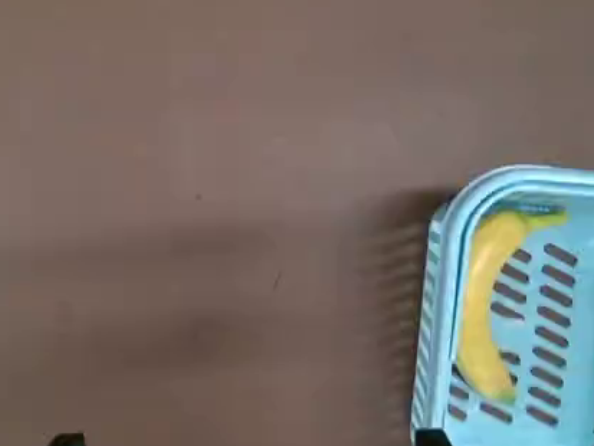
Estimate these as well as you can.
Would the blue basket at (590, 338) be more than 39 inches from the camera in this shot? no
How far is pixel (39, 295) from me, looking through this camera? approx. 19 inches
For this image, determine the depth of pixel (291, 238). approx. 19 inches
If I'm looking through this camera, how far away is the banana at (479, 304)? approx. 18 inches
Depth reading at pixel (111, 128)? approx. 19 inches
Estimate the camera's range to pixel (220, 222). approx. 19 inches
